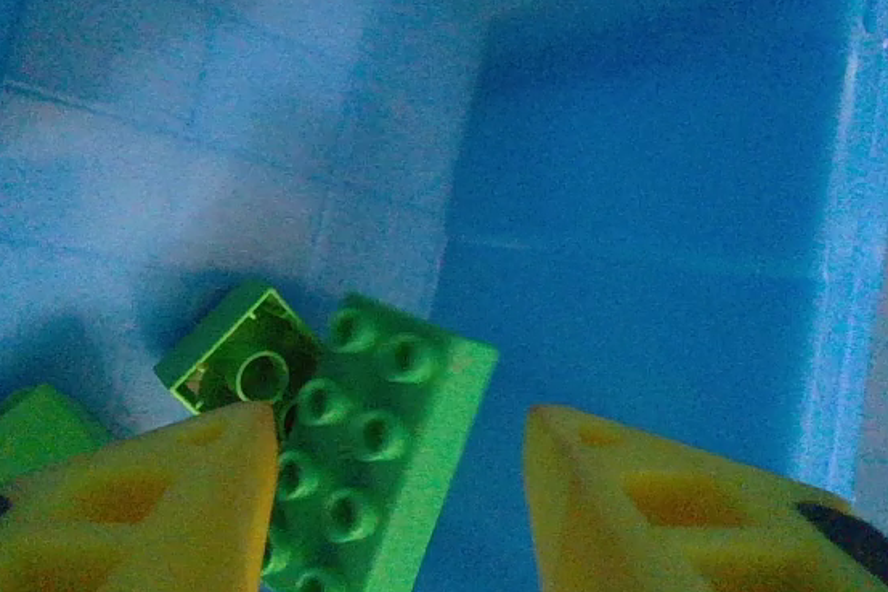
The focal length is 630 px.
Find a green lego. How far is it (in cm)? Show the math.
Position in the image: (386, 409)
Endpoints: (291, 433), (446, 490)
Size in the image = √((446 - 291)² + (490 - 433)²) = 165 px
Physical size ≈ 3.6 cm
Depth = focal length × physical size / size in the image = 630 × 3.6 / 165 = 13.7 cm
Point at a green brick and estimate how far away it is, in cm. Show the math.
Position in the image: (251, 352)
Endpoints: (203, 321), (286, 406)
Size in the image = √((286 - 203)² + (406 - 321)²) = 119 px
Physical size ≈ 2.8 cm
Depth = focal length × physical size / size in the image = 630 × 2.8 / 119 = 14.8 cm
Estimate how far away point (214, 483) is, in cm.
6.7
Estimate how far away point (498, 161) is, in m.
0.186
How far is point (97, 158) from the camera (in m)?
0.146
